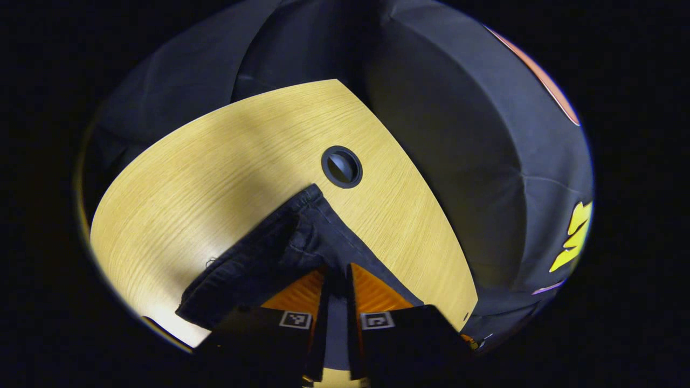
camera to the dark jeans near (269, 258) distance pls
Report lengths in centimetres. No need to be exact. Spell it out. Twelve centimetres
How far from the camera would you say the light wooden table near (216, 161) is (centimetres)? No need to be exact. Spell it out. Twelve centimetres
Give the depth of the surface at (379, 149) relative to the camera. Report lengths in centimetres. No need to be exact. Spell it out. Twenty-five centimetres
